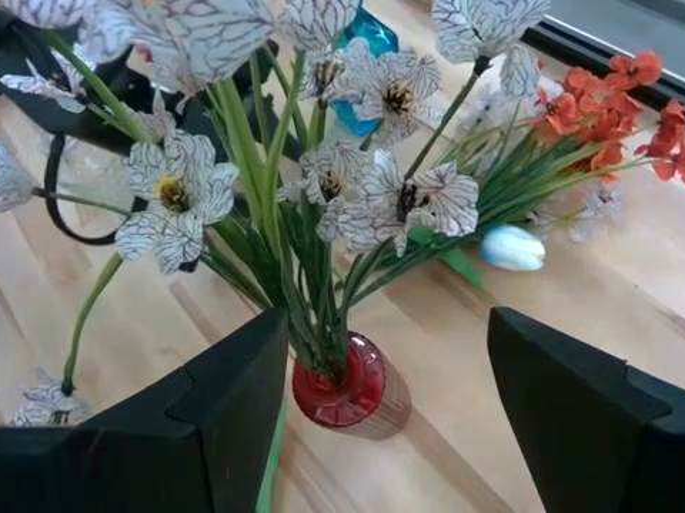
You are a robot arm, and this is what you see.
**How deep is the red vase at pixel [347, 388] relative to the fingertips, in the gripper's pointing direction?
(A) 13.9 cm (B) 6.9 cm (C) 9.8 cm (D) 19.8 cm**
(C)

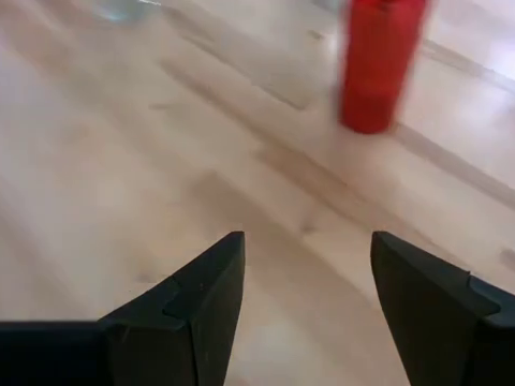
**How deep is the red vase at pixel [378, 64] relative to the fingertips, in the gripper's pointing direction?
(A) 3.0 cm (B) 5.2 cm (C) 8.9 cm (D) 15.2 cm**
(D)

